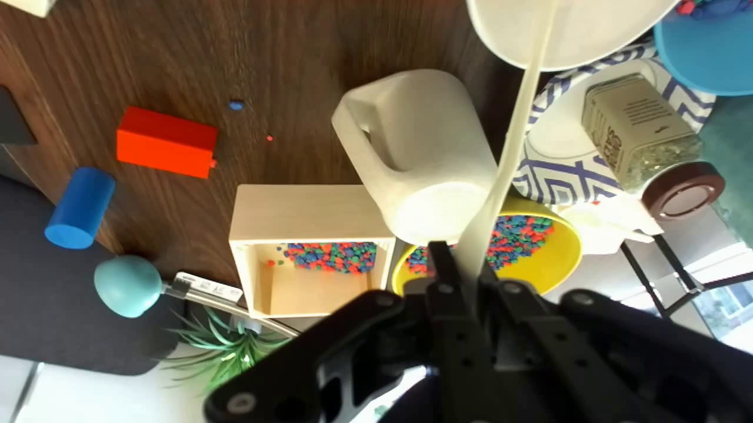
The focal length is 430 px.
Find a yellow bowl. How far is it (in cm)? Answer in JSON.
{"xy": [558, 252], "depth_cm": 44.4}
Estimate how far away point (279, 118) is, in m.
0.33
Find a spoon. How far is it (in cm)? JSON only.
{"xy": [510, 153], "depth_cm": 17.3}
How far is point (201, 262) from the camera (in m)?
0.48
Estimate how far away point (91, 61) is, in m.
0.28
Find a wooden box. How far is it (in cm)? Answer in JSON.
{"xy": [293, 215], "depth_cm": 36.7}
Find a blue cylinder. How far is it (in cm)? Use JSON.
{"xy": [80, 207], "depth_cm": 33.2}
